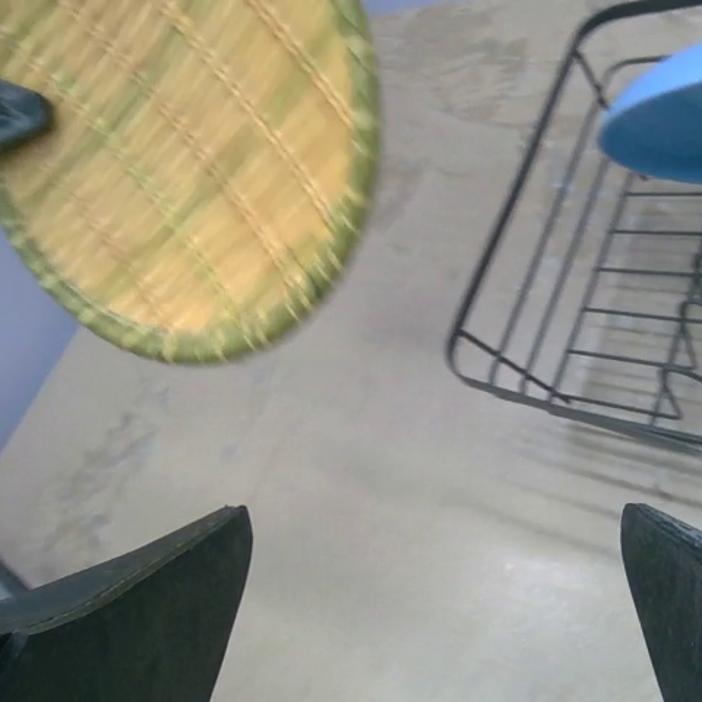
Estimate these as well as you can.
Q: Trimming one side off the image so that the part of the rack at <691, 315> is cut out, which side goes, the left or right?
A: Right.
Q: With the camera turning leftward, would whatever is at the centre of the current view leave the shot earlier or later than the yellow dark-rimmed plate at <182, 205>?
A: Earlier.
